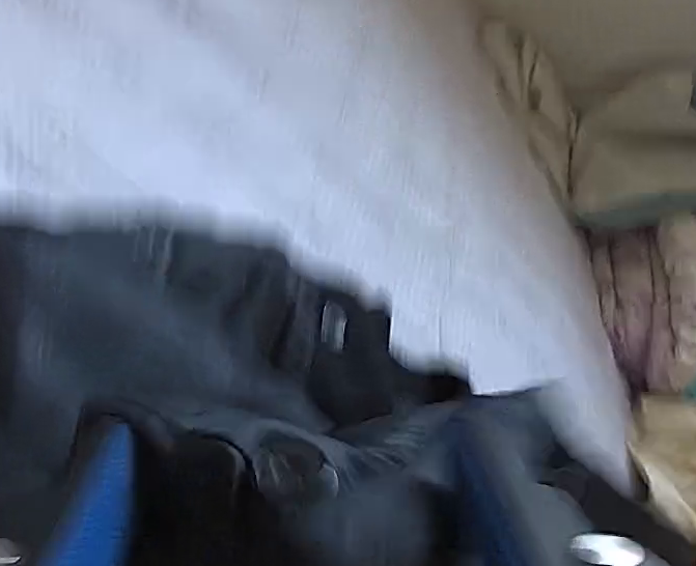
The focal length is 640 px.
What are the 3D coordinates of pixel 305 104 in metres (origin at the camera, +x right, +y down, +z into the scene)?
(-0.028, -0.121, 0.421)

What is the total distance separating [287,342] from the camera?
28.0 centimetres

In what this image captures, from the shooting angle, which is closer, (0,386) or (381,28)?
(0,386)

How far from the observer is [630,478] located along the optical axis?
731mm

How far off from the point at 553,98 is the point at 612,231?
8.81 inches

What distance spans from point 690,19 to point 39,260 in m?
1.000

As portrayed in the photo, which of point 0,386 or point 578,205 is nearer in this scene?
point 0,386

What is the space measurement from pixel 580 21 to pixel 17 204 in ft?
2.937

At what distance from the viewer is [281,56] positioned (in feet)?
1.366

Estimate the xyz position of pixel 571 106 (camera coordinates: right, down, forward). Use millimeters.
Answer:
(369, -285, 976)

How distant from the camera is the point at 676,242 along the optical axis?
840mm

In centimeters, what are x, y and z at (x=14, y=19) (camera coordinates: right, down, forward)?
(-15.0, -12.1, 24.5)

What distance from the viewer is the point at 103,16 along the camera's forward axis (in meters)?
0.293

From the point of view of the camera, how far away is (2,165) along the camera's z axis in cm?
22.2

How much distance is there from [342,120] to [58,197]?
10.06 inches

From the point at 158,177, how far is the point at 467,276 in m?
0.307

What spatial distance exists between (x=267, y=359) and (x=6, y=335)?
0.136 metres

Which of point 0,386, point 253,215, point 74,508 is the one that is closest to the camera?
point 74,508

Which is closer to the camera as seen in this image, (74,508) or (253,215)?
(74,508)

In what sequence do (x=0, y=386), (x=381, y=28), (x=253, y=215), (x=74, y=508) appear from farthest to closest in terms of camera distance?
1. (x=381, y=28)
2. (x=253, y=215)
3. (x=0, y=386)
4. (x=74, y=508)

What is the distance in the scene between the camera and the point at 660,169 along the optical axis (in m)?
0.868

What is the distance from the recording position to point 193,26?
0.351m

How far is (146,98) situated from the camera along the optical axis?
11.90 inches
